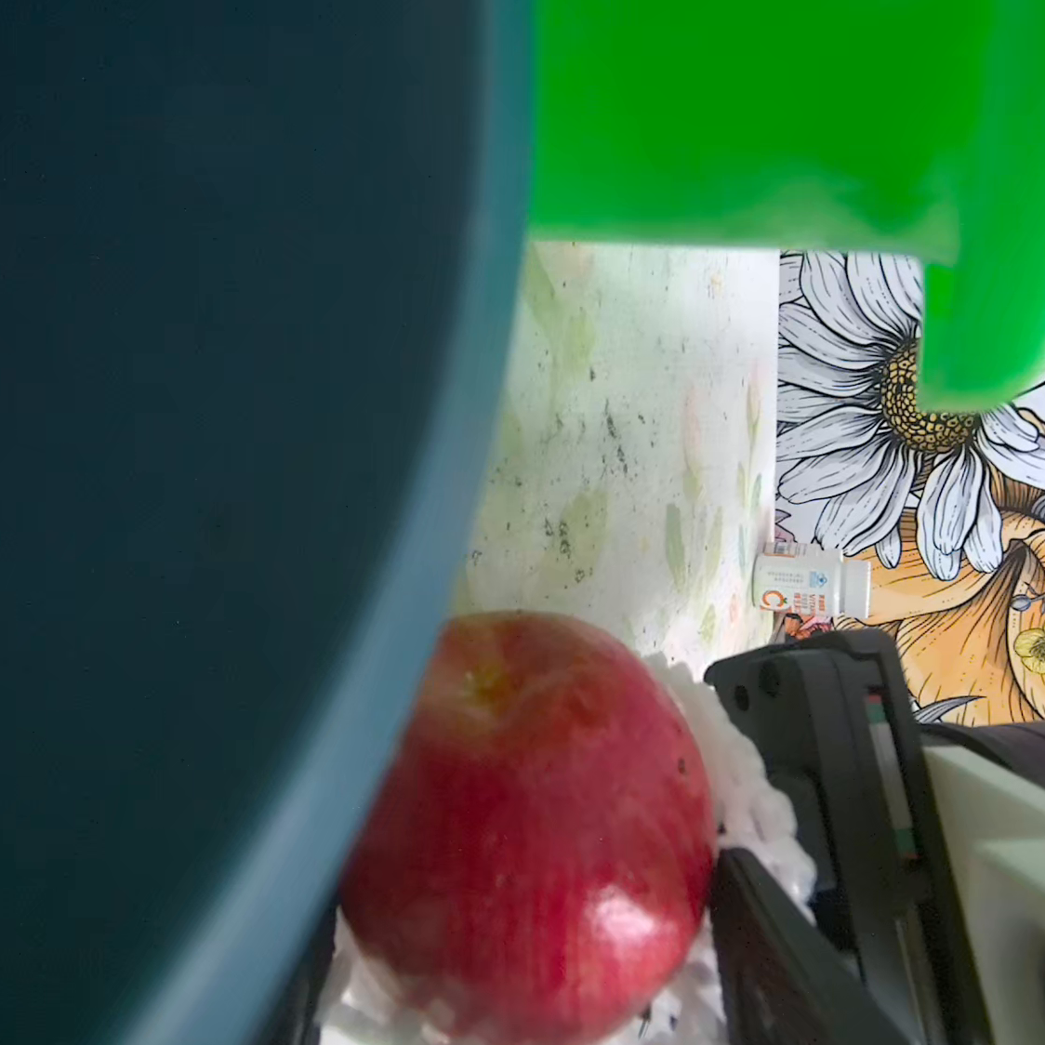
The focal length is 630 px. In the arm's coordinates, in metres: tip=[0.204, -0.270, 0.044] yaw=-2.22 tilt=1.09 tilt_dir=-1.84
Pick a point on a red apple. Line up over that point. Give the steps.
Red apple: at (529, 836)
Where the gripper would land: (533, 889)
Error right in the image ≈ -0.008 m
Error up in the image ≈ 0.014 m
Image right, in the arm's axes = (cos(yaw), sin(yaw)) = (cos(-2.22), sin(-2.22)) = (-0.605, -0.797)
Image up, in the arm's axes = (-sin(yaw), cos(yaw)) = (0.797, -0.605)
Move = error right · image right + error up · image up = -0.008 · (-0.605, -0.797) + 0.014 · (0.797, -0.605) = (0.016, -0.002) m
Goal = tip + move = (0.204, -0.270) + (0.016, -0.002) = (0.220, -0.272) m
Distance to move = √(0.016² + (-0.002)²) = 0.016 m
Lined up to begin with (within 0.02 m)? 0.016 < 0.02, so yes
